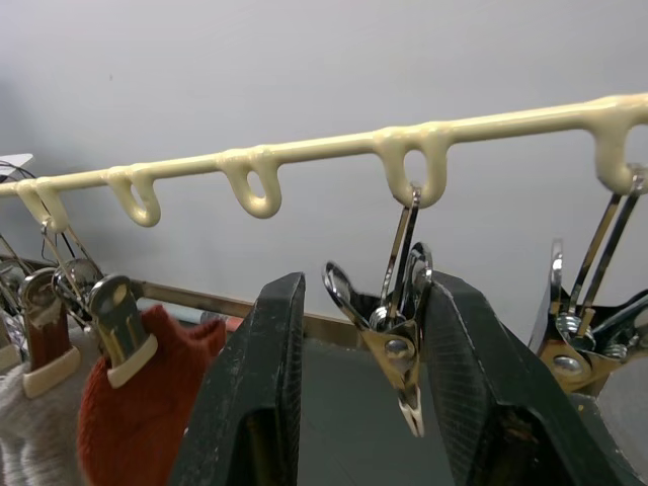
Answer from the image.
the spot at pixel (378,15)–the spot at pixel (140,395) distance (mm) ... 747
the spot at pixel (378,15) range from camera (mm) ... 707
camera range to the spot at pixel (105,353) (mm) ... 129
